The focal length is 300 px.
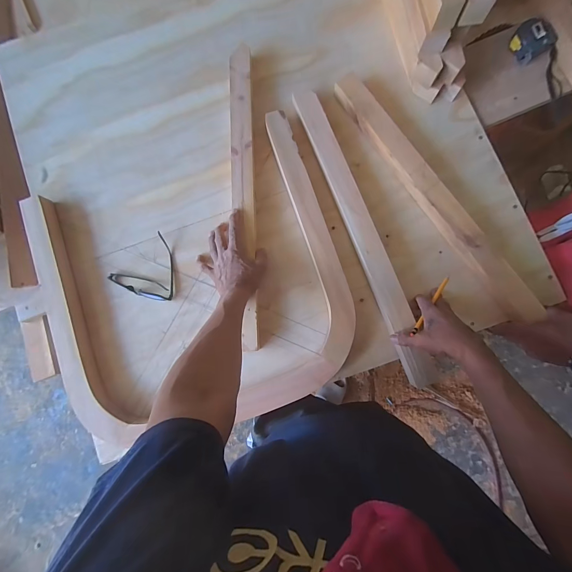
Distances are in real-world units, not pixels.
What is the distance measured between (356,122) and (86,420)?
0.81 m

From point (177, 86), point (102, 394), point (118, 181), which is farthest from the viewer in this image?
point (177, 86)

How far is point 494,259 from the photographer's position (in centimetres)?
56.9

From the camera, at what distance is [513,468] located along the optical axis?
1.145 ft

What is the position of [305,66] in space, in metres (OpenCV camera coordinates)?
(0.043, -0.492, 0.672)

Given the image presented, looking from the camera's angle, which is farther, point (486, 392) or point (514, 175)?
point (514, 175)

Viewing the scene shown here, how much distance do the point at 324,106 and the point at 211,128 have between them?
26.9cm

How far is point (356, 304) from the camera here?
2.022 ft

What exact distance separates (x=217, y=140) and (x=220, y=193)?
135 millimetres

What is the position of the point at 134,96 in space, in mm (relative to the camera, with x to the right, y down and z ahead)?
(-364, -454, 718)

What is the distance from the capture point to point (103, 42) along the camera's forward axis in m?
0.74

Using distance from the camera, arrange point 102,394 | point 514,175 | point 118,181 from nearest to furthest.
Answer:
point 102,394 → point 118,181 → point 514,175

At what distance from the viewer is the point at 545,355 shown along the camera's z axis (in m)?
0.52

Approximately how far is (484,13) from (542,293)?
0.52 metres

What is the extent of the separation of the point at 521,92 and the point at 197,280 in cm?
81.4

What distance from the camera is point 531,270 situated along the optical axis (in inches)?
23.62

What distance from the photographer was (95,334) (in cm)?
62.7

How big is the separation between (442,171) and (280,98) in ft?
1.27

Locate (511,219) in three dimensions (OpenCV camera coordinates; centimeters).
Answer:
(45.9, -13.5, 61.0)

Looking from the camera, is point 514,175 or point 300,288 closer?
point 300,288

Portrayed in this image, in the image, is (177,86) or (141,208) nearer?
(141,208)

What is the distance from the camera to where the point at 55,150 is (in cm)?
66.8

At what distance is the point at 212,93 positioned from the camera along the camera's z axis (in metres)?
0.75
